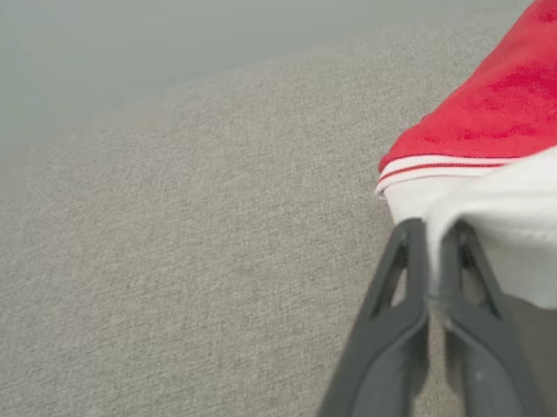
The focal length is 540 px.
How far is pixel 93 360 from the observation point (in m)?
0.25

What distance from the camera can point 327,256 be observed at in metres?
0.23

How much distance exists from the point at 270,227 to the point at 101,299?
0.08 meters

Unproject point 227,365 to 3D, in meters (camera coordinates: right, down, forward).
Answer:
(-0.016, 0.057, 0.216)

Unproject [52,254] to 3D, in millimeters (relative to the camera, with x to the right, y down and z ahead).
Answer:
(-110, 22, 322)

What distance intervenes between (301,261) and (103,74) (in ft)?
1.92

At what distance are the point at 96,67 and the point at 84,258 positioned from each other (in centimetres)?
49.4

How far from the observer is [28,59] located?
73.7 centimetres

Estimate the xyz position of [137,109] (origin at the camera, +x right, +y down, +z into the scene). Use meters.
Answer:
(-0.098, -0.073, 0.436)

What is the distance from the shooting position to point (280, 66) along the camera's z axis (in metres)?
0.41

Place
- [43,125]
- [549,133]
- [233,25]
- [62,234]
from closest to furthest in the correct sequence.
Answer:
[549,133] < [62,234] < [233,25] < [43,125]

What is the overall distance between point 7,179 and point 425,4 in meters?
0.48

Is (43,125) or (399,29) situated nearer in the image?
(399,29)

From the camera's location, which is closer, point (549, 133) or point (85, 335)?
point (549, 133)

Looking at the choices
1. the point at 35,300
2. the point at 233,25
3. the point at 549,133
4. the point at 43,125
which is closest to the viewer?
the point at 549,133

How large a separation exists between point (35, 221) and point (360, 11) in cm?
46.3

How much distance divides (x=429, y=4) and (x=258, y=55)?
22.5 centimetres

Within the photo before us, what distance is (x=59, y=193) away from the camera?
37.1cm

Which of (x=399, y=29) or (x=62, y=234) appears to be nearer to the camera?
(x=62, y=234)

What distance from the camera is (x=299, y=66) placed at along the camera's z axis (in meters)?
0.40

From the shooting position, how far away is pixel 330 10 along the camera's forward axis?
67.4 cm

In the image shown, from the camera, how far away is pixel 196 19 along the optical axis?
0.69 meters

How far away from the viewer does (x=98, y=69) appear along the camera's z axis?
74.2cm
